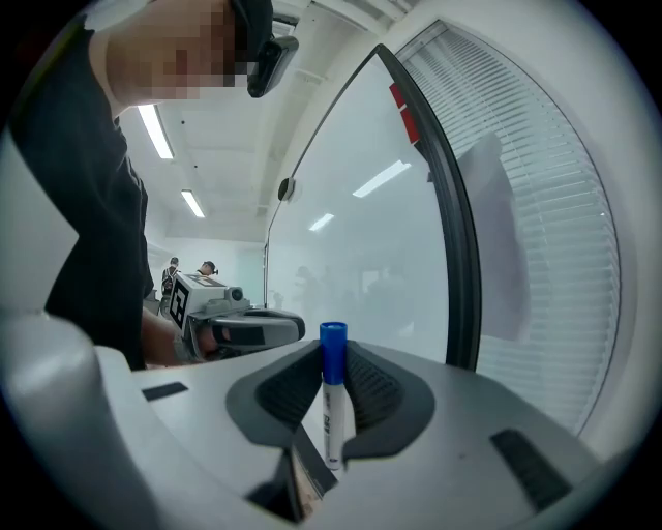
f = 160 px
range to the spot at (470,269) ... 0.081 metres
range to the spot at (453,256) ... 0.091 metres
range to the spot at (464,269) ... 0.084 metres
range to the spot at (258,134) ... 1.823 metres
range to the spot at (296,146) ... 1.781 metres
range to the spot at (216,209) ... 3.832 metres
